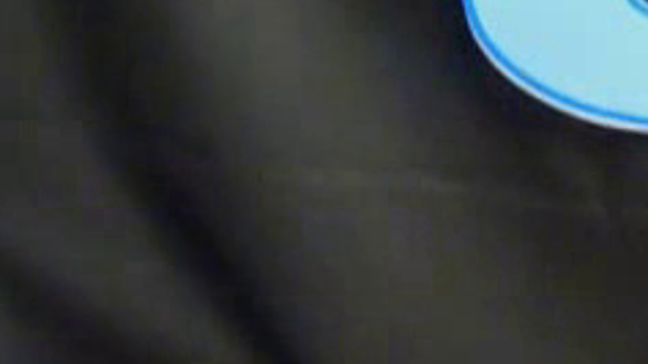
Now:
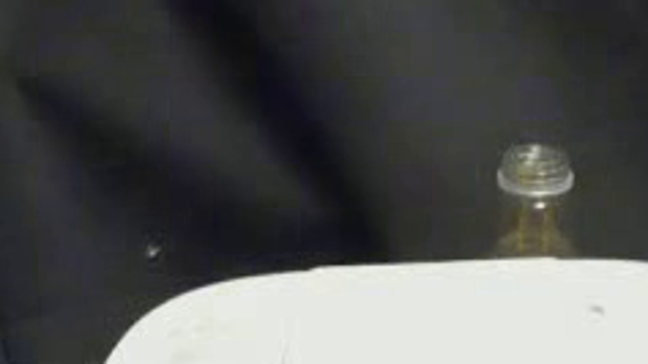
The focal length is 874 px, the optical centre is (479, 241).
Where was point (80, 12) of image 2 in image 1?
[26, 174]
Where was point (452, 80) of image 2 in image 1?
[413, 289]
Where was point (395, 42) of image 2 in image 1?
[353, 240]
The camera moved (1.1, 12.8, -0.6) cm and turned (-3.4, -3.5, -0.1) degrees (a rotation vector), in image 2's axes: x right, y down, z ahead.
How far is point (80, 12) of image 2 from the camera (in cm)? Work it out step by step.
In image 1: (26, 174)
Lens distortion: too large to triangulate
Estimated depth ≈ 69.9 cm
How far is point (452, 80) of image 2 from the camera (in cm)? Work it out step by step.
In image 1: (413, 289)
Lens distortion: too large to triangulate
Estimated depth ≈ 61.9 cm
